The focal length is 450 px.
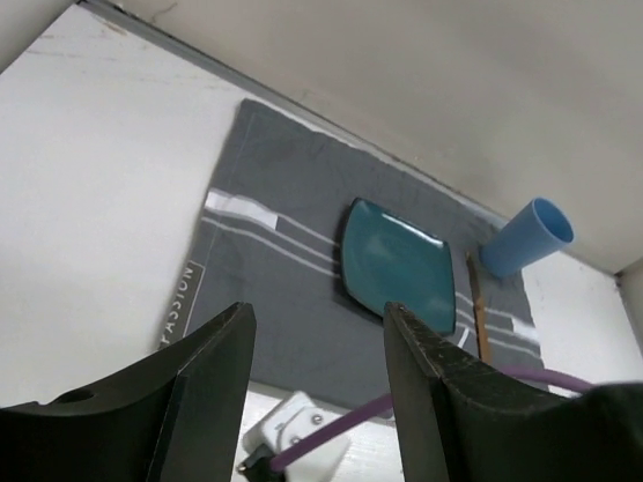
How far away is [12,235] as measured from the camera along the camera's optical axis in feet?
1.34

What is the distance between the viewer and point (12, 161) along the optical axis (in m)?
0.45

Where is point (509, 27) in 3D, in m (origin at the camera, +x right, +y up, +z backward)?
(0.260, 0.295, -0.625)

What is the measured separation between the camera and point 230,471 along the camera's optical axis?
0.378 ft

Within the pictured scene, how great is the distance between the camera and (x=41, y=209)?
43.5 cm

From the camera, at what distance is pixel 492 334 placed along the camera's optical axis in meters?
0.64

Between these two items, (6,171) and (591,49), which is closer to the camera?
(6,171)

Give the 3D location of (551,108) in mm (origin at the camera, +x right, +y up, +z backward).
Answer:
(363, 210, -710)

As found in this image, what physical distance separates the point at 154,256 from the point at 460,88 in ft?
1.70

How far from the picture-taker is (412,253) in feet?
2.09

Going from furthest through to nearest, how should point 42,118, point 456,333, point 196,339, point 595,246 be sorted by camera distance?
point 595,246 → point 456,333 → point 42,118 → point 196,339

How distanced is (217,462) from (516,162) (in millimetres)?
807

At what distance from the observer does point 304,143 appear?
0.66m

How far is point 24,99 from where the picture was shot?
0.50m

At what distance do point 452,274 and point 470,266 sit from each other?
66 mm

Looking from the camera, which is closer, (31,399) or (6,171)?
(31,399)

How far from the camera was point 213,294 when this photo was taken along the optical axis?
46.3 cm

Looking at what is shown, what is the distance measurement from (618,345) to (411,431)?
0.89 m

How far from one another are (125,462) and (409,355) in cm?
6.0

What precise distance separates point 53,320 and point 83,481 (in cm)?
38.7

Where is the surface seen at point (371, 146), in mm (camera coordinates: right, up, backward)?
(88, 164, -793)

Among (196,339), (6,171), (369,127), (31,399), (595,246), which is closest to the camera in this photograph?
(196,339)

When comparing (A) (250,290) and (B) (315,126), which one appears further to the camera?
(B) (315,126)
